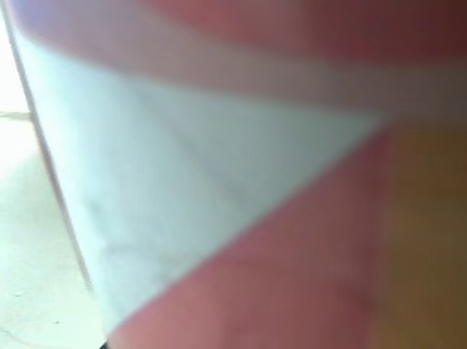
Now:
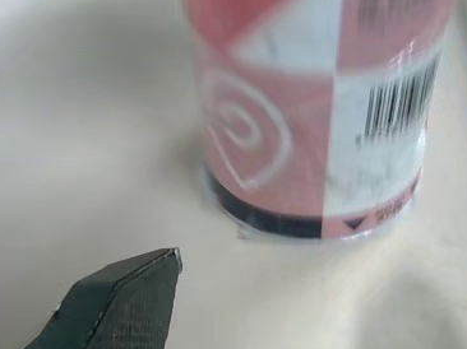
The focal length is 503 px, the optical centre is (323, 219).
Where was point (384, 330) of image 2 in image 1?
out of view
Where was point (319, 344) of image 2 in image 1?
out of view
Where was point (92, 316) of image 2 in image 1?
on the gripper
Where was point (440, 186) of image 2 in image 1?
out of view
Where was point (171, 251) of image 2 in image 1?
out of view
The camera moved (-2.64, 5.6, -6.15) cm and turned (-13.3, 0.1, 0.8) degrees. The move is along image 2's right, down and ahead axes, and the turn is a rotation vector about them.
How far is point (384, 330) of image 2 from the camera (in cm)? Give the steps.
Match in image 1: out of view, so can't triangulate
Depth by eye ≈ 11.6 cm
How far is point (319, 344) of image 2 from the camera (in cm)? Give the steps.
Match in image 1: out of view, so can't triangulate
Depth by eye ≈ 11.3 cm
